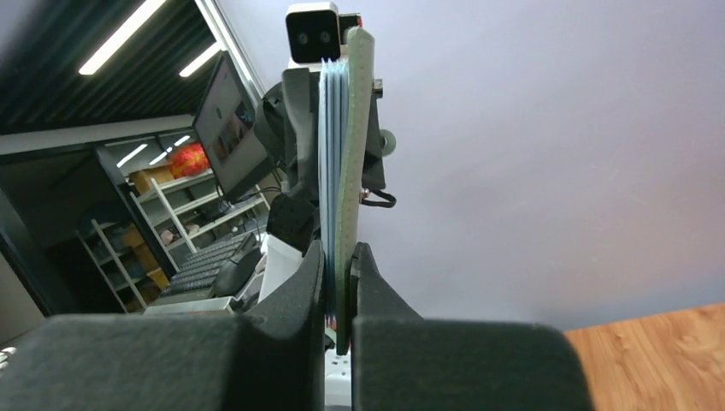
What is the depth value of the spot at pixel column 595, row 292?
Roughly 0.63 m
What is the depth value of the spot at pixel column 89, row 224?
Roughly 3.95 m
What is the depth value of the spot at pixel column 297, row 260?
Roughly 0.41 m
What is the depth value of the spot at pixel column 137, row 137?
Roughly 4.32 m
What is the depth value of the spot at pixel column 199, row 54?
Roughly 3.81 m
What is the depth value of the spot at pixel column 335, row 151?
Roughly 0.11 m
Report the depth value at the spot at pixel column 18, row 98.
Roughly 3.12 m
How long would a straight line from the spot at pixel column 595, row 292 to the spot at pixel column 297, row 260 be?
Roughly 0.53 m
